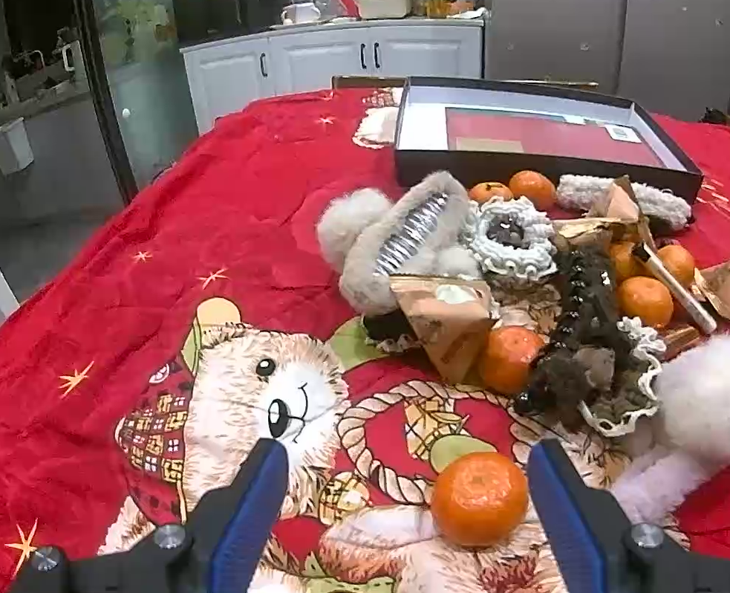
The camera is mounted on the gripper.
Which one is more in the foreground, pixel (x=657, y=363) or pixel (x=557, y=160)?
pixel (x=657, y=363)
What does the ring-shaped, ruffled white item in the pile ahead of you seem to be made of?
It seems to be made of soft fabric or yarn.
What is the distance between the camera and the lone mandarin at (x=478, y=499), in centimetres?
approximately 15.5 cm
Would you say the red blanket at (x=116, y=269) sits under 20 cm away from the camera? (yes/no)
no
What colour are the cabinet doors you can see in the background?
White
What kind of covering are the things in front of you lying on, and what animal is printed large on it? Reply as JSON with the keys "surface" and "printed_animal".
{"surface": "cloth or blanket", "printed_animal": "teddy bear"}
